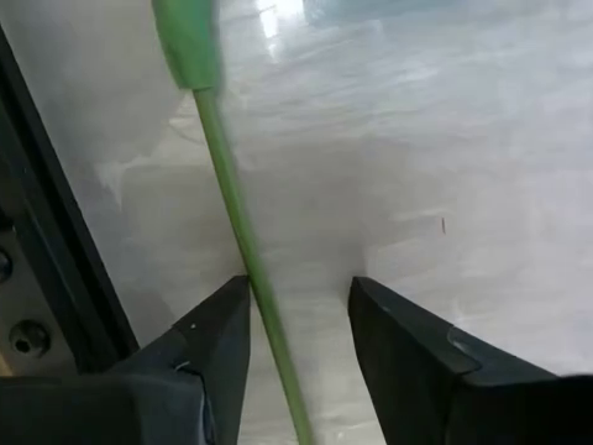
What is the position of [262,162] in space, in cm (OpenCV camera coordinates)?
(-0.8, -1.4, 9.6)

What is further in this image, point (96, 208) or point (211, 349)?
point (96, 208)

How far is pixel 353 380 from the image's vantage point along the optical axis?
0.367 ft

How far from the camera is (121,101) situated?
3.60 inches

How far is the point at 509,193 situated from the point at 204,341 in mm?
77

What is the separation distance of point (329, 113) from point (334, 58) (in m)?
0.012

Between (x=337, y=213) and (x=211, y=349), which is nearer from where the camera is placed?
(x=211, y=349)

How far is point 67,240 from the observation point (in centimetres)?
9.0

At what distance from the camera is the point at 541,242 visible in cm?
10.1

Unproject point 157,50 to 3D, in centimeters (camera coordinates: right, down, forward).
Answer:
(-3.2, -3.9, 8.8)

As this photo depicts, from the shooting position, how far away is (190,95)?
0.091 m

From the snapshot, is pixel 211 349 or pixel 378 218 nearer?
pixel 211 349

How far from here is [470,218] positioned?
9.9 cm

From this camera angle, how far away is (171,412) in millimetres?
45

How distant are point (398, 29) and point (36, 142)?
83 mm

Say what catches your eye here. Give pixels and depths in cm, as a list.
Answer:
- black frame rail (50, 247): 8.4 cm

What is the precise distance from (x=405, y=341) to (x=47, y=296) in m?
0.076

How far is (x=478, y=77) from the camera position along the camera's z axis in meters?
0.091
